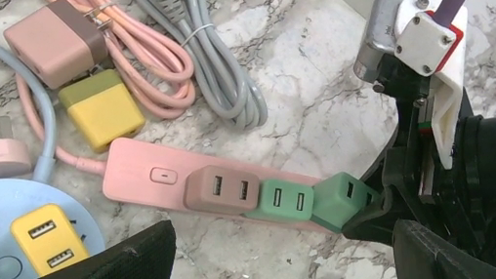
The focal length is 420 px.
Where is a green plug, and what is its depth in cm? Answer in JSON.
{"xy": [345, 195], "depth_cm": 29.7}
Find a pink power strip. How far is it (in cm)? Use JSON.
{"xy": [149, 169], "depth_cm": 29.5}
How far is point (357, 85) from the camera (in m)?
0.43
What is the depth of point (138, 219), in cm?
31.3
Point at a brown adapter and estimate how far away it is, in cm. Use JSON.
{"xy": [55, 39], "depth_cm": 26.5}
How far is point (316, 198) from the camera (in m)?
0.31
